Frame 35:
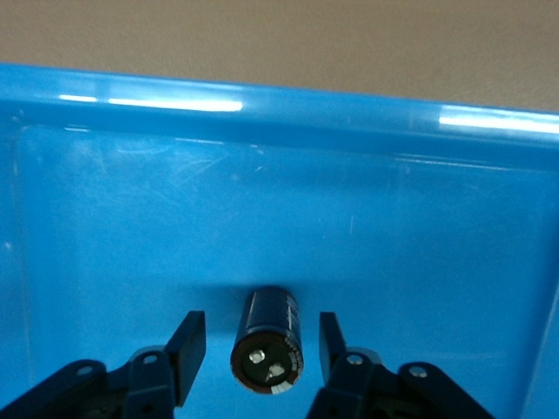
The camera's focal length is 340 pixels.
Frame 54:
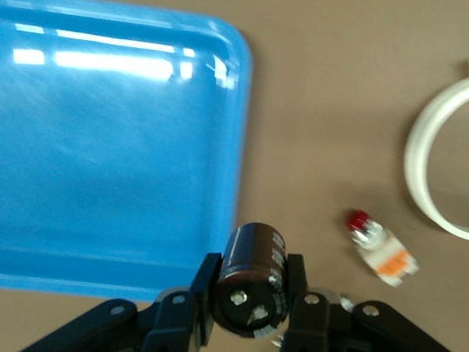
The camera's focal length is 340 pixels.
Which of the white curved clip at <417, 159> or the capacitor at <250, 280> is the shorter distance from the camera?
capacitor
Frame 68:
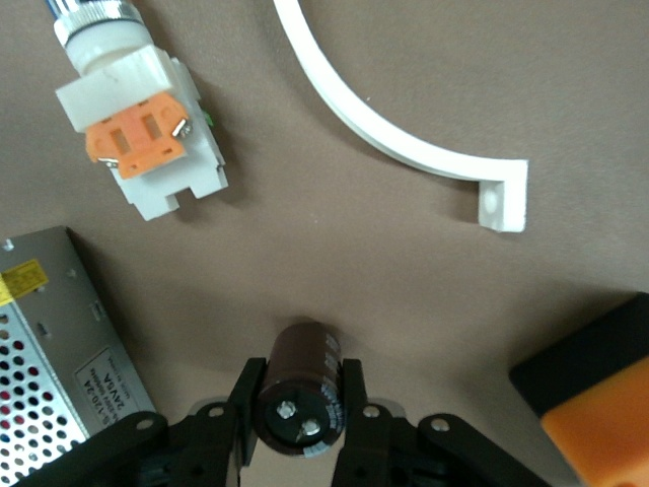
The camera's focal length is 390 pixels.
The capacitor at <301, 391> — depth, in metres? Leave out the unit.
0.124
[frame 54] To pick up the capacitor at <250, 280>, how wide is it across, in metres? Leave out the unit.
0.025
